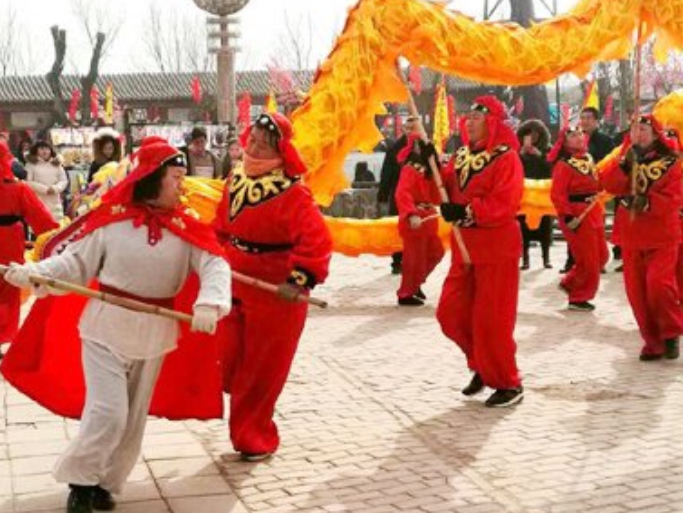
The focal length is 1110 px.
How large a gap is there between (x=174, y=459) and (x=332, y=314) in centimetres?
486

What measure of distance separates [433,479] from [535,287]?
22.7ft

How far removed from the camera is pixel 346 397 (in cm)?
693

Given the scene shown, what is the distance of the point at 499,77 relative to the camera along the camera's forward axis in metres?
9.24

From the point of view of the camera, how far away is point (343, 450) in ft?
18.8

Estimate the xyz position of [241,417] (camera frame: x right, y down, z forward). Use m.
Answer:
(-0.50, 0.81, 5.56)

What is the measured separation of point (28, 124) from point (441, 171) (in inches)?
1446

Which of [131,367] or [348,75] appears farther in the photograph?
[348,75]

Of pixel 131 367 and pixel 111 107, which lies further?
pixel 111 107

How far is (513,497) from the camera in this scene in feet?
16.3

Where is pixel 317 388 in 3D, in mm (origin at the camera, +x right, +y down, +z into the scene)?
(-154, 859, 7201)

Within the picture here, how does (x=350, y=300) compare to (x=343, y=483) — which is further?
(x=350, y=300)

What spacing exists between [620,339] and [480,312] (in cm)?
268

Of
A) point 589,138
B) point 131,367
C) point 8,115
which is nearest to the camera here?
point 131,367

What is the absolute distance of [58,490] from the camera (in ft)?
16.4

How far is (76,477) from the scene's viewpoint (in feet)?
14.6

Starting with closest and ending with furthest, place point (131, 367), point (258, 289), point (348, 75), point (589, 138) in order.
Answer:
1. point (131, 367)
2. point (258, 289)
3. point (348, 75)
4. point (589, 138)

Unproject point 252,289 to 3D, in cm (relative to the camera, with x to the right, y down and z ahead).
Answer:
(-44, 16, 548)

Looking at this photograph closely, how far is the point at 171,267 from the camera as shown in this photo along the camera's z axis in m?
4.65

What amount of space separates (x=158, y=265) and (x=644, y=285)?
4550 mm

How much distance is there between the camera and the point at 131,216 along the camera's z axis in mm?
4614

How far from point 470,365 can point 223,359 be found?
1.83 m

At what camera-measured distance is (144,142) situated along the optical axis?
188 inches
